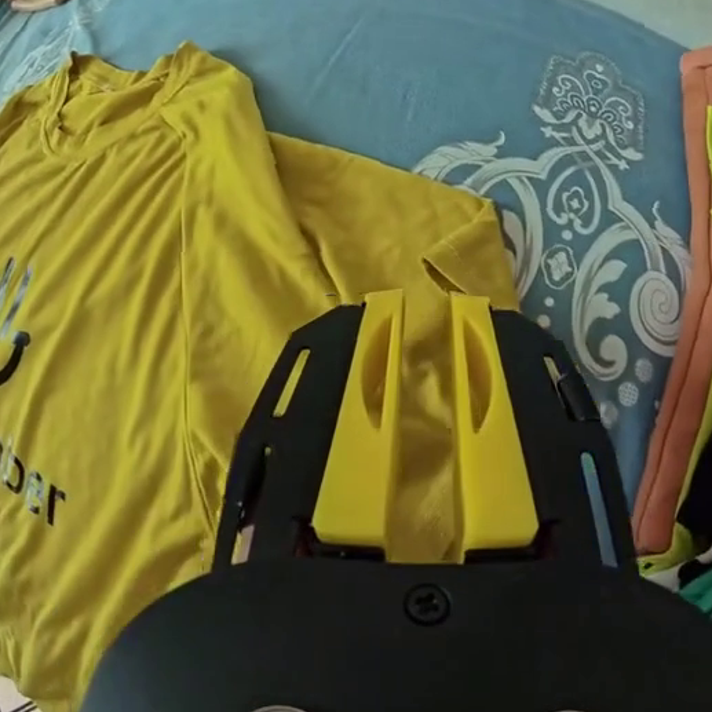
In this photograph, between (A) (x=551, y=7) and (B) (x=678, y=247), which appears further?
(A) (x=551, y=7)

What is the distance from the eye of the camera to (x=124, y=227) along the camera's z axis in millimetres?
304

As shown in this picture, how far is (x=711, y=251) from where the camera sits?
0.592ft

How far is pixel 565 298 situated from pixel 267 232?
221 mm

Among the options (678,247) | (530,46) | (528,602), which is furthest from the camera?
(530,46)

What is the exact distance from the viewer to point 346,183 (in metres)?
0.275

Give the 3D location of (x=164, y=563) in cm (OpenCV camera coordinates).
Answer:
(-14.4, 15.2, 24.9)

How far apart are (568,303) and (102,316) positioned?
1.202 feet

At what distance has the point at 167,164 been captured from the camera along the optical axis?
0.304m

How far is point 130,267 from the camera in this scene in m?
0.295

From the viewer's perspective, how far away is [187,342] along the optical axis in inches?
10.75

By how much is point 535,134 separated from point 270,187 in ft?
0.723

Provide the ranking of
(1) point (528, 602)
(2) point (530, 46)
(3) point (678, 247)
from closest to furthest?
(1) point (528, 602)
(3) point (678, 247)
(2) point (530, 46)

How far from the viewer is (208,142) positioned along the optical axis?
297 millimetres

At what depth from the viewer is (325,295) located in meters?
0.264

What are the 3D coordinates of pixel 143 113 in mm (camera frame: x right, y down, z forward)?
(-231, -236, 323)

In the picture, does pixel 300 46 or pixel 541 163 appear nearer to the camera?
pixel 541 163

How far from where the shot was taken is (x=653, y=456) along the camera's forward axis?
0.192 meters

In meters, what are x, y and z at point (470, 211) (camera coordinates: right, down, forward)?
(0.081, -0.104, 0.256)

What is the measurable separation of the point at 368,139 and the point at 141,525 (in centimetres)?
34.6

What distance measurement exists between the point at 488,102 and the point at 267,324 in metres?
0.256

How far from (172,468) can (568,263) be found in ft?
1.047

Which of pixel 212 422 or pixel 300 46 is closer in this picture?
pixel 212 422
